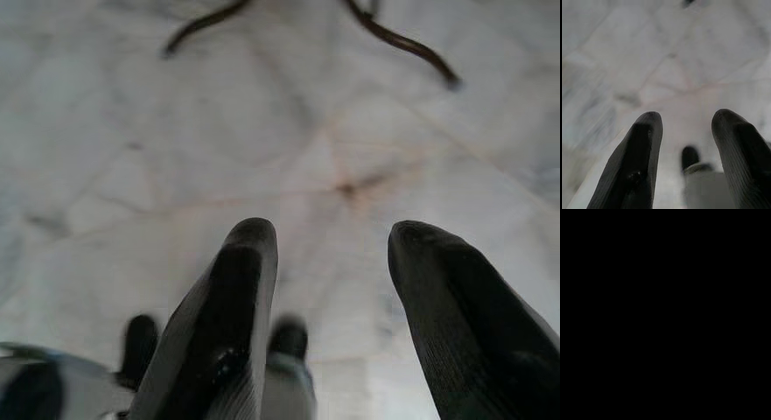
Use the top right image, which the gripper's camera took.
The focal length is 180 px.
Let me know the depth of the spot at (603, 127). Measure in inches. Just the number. 27.0
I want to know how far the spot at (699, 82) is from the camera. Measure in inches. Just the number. 27.8
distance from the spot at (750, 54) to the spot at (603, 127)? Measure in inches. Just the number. 26.7
